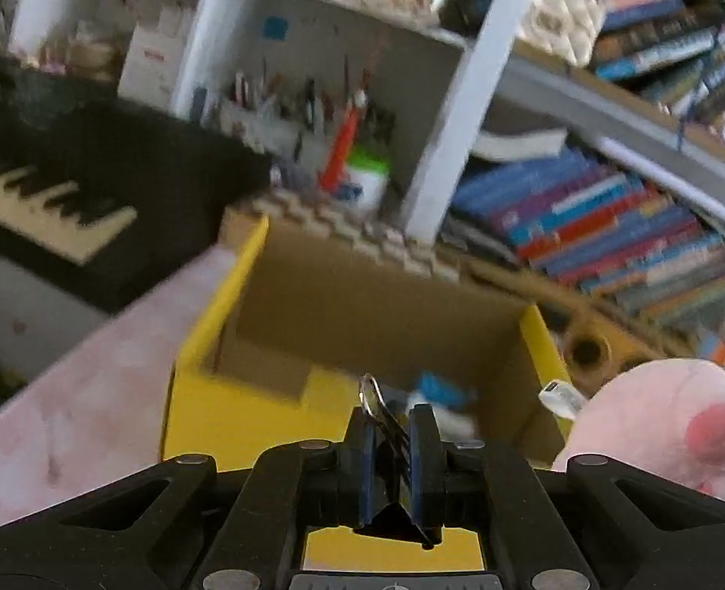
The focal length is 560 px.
Q1. Camera distance of the spot at pixel (x=133, y=254)? In cm, please.
A1. 51.5 cm

Q2. Looking at this photo, what's the depth of the black binder clip? In cm, please.
A2. 11.2 cm

Q3. Of the spot at pixel (x=69, y=186) and the spot at pixel (x=282, y=90), which has the smaller depth?
A3. the spot at pixel (x=69, y=186)

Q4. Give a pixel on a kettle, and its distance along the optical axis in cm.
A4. no kettle in view

Q5. I want to know how far the plush pig is from the camera. In cm, please.
A5. 16.5 cm

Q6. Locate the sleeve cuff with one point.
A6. no sleeve cuff in view

